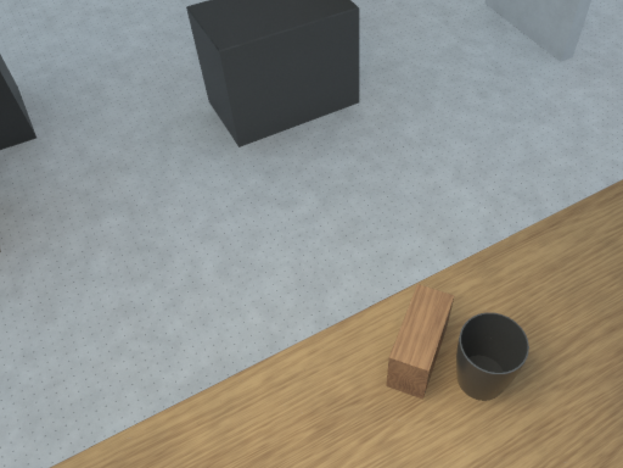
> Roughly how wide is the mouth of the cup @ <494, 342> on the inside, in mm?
86
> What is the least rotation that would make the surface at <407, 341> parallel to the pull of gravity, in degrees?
90
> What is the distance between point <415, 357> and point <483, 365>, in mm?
141
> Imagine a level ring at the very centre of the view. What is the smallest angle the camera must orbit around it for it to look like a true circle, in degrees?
39
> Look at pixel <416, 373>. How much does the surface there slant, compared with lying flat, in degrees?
89
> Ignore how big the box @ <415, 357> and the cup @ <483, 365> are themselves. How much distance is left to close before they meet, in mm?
23
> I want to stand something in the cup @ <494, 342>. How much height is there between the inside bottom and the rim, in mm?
101
